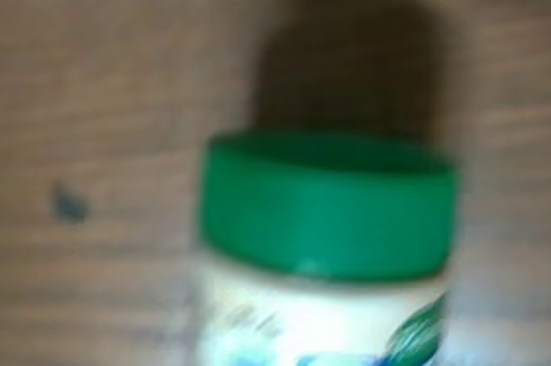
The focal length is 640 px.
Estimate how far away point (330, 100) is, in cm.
19.7
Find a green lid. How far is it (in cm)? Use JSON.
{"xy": [326, 204], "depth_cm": 13.4}
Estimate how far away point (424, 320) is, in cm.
14.2
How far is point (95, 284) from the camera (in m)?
0.222
